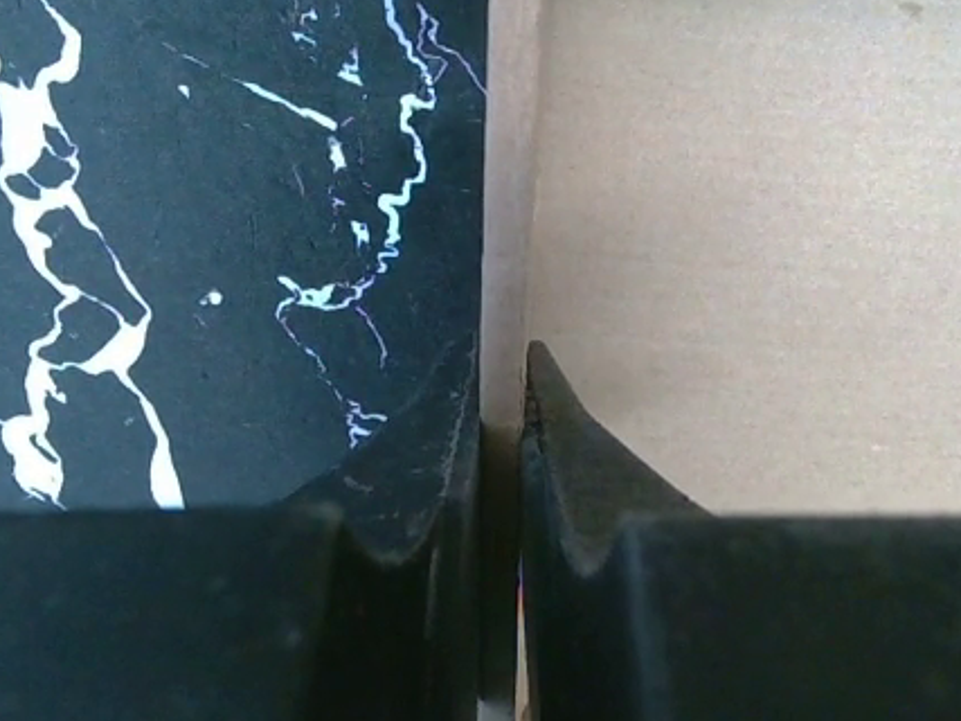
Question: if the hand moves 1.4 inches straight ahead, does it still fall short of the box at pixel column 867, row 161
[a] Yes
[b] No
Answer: b

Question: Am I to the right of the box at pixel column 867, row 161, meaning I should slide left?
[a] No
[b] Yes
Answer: a

